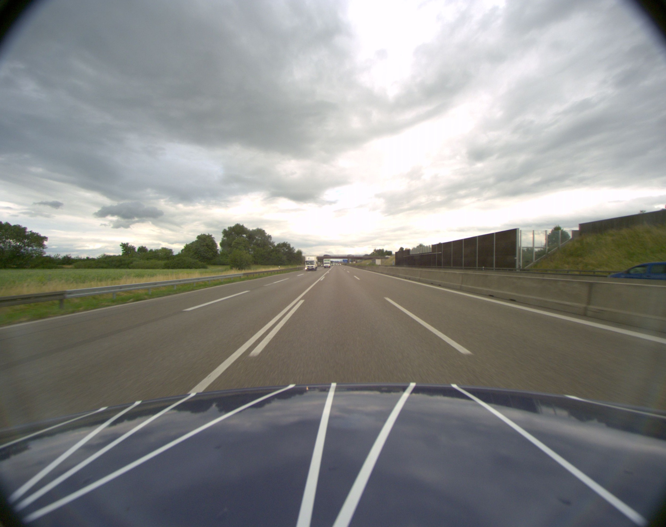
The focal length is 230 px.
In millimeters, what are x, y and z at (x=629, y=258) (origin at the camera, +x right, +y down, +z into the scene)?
(33194, -784, 26281)

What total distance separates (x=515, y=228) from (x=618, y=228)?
38.6 ft

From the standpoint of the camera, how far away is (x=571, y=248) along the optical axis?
1372 inches

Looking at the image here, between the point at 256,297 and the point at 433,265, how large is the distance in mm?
63056

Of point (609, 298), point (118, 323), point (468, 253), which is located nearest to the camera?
point (609, 298)

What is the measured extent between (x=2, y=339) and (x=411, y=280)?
20489 mm

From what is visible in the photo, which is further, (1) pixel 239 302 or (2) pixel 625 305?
(1) pixel 239 302

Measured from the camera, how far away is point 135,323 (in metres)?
7.17

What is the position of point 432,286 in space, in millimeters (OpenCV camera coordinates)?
(6387, 1302, 15248)

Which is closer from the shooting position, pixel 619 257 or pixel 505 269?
pixel 619 257

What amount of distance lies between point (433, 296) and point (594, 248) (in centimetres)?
3717

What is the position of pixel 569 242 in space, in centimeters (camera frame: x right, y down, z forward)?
(3725, -376, 3706)

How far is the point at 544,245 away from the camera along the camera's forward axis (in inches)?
1520

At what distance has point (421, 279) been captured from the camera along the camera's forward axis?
17649 millimetres

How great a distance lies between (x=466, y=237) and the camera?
162ft

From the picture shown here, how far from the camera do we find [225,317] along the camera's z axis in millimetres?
7676

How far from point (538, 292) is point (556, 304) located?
692 mm

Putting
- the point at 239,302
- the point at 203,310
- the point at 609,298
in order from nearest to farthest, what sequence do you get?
the point at 609,298
the point at 203,310
the point at 239,302

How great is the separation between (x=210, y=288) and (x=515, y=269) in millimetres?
39938

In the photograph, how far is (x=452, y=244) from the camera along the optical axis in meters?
55.7

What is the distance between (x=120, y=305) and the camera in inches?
395

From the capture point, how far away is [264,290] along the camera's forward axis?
15.3 metres

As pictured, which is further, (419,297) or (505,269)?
(505,269)
